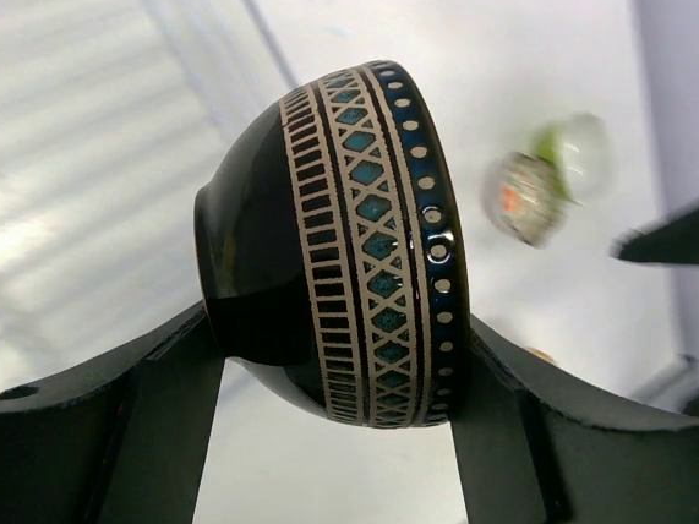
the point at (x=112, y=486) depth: 0.078m
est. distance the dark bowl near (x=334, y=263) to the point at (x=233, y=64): 0.338m
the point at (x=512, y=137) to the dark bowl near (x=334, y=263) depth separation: 0.450m
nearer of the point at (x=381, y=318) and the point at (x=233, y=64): the point at (x=381, y=318)
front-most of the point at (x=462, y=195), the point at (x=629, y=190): the point at (x=462, y=195)
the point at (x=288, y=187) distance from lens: 0.107m
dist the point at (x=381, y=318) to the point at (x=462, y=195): 0.435m
